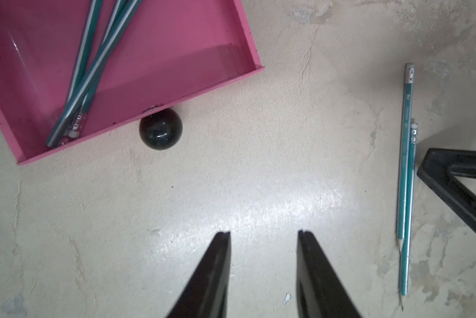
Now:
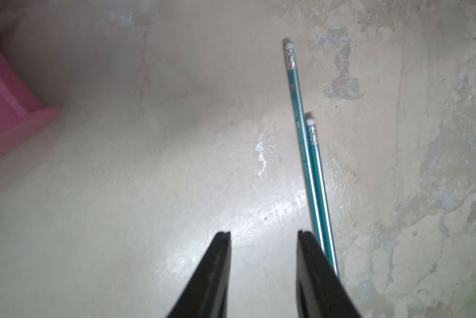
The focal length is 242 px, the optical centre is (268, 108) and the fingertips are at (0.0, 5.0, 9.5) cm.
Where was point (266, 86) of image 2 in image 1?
[386, 91]
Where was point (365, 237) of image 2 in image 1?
[430, 225]
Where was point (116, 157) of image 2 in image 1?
[275, 115]
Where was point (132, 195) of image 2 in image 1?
[279, 147]
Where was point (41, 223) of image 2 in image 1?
[213, 150]
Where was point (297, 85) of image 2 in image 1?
[411, 96]
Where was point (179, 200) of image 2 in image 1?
[310, 160]
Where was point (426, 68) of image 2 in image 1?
out of view
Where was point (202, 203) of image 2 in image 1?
[325, 166]
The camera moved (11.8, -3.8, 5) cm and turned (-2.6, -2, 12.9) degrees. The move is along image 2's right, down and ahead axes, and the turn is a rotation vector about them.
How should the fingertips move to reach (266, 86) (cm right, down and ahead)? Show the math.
In image 1: (386, 91)
Lens distortion: small
Corrected for the turn = (386, 91) rotated by (2.6, 2, -12.9) degrees = (389, 52)
Shift in x = 389 − 266 = 123 px
Pixels from centre = 389 − 268 = 121 px
Depth = (focal length × move right − pixels from centre × move ahead) ÷ shift = (242 × 11.8 − 121 × 5) ÷ 123 = (2855.6 − 605) ÷ 123 = 2250.6 ÷ 123 = 18.3 cm
Right of the camera = (x − centre x) × depth ÷ focal length = (266 − 268) × 18.3 ÷ 242 = -0.2 cm
Down from the camera = (y − centre y) × depth ÷ focal length = (86 − 108) × 18.3 ÷ 242 = -1.7 cm
From the fingertips = (right, down, depth) − fingertips = (-0.2, -1.7, 18.3) − (0.0, 5.0, 9.5) = (-0.2, -6.7, 8.8) cm
Between the fingers? no
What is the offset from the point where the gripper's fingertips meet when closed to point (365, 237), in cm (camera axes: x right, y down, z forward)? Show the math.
In image 1: (430, 225)
Lens distortion: small
Corrected for the turn = (430, 225) rotated by (2.6, 2, -12.9) degrees = (461, 175)
Shift in x = 461 − 365 = 96 px
Pixels from centre = 461 − 268 = 193 px
Depth = (focal length × move right − pixels from centre × move ahead) ÷ shift = (242 × 11.8 − 193 × 5) ÷ 96 = (2855.6 − 965) ÷ 96 = 1890.6 ÷ 96 = 19.7 cm
Right of the camera ≈ 8.0 cm
Down from the camera ≈ 9.8 cm
From the fingertips = (right, down, depth) − fingertips = (8.0, 9.8, 19.7) − (0.0, 5.0, 9.5) = (8.0, 4.8, 10.2) cm
Between the fingers? no
